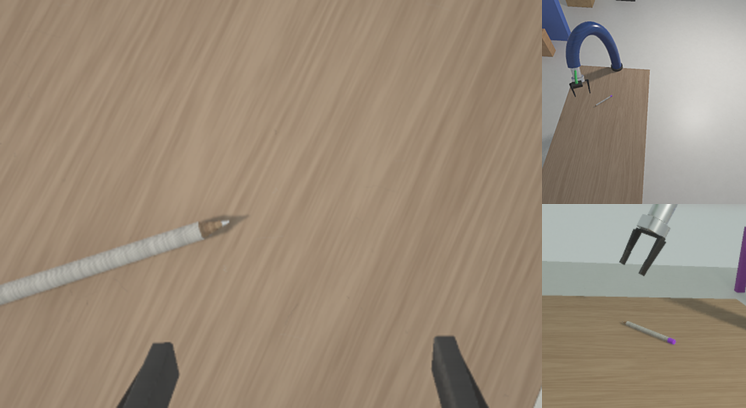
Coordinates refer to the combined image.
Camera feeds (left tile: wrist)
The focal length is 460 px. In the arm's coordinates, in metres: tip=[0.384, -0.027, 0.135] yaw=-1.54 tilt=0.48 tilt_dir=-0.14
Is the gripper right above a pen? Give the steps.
Pen: at (90, 265)
Where the gripper would land: (297, 287)
Gap right in the picture ≈ -0.108 m
Gap up in the picture ≈ 0.017 m
Picture right, in the arm's axes = (cos(yaw), sin(yaw)) = (cos(-1.54), sin(-1.54)) = (0.031, -1.000)
Picture up, in the arm's axes = (-sin(yaw), cos(yaw)) = (1.000, 0.031)
Move = gap right * picture right + gap up * picture up = -0.108 * (0.031, -1.000) + 0.017 * (1.000, 0.031) = (0.014, 0.109) m
Goal = tip + move = (0.384, -0.027) + (0.014, 0.109) = (0.398, 0.082) m
Length of the move = sqrt(0.014^2 + 0.109^2) = 0.110 m
Lined up (within 0.02 m)? 0.110 >= 0.02, so no
